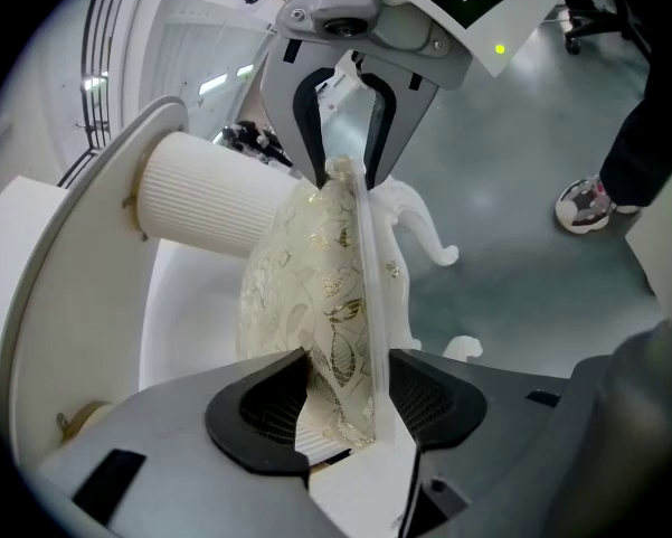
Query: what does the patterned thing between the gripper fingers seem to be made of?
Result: it looks like a soft, shiny fabric or plastic sheet with metallic print on it.
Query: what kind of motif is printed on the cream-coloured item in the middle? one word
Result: leaves
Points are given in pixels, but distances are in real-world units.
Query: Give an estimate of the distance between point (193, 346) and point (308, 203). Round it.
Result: 28 inches or so.
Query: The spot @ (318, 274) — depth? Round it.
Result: Around 4 inches.
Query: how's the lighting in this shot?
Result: it's bright indoor lighting, with the corners of the picture going dark.
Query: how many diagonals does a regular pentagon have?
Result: a regular pentagon has five diagonals.
